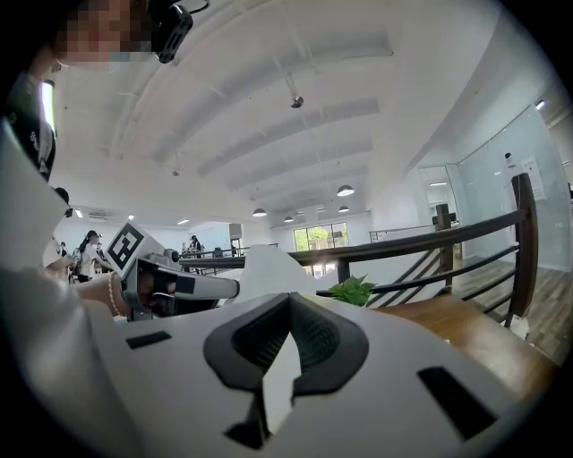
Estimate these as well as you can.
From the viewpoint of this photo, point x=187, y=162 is 3.27 metres away.
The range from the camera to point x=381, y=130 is 2.49 metres.
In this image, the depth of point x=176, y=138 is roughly 2.27 metres.
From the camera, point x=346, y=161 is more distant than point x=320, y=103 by 1.80 metres.
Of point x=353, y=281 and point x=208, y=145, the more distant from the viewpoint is point x=208, y=145.
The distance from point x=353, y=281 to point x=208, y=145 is 4.19 metres.
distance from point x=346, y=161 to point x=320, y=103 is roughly 2.21 metres
